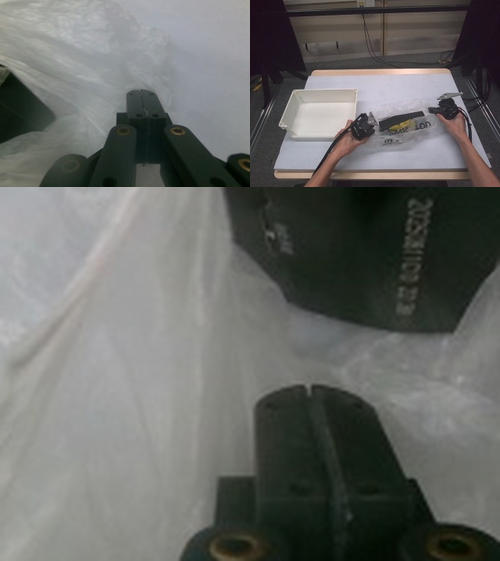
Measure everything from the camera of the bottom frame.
[request] If you measured straight from the surface at 370,516 to the surface at 403,553 with a ruler, what would you get?
[reply] Approximately 0.007 meters
[request] If you measured straight from the surface at 1,255 to the surface at 382,453 with a ruler, what would you get?
[reply] Approximately 0.089 meters
[request] If you measured straight from the surface at 37,224 to the surface at 297,513 with a ruler, what would you get?
[reply] Approximately 0.087 meters
[request] What's the depth of the surface at 382,453 in this frame?
[reply] Approximately 0.086 meters
[request] Which is further into the scene, the surface at 297,513 or the surface at 1,255?
[reply] The surface at 1,255
[request] i need the depth for the surface at 406,507
[reply] Approximately 0.077 meters
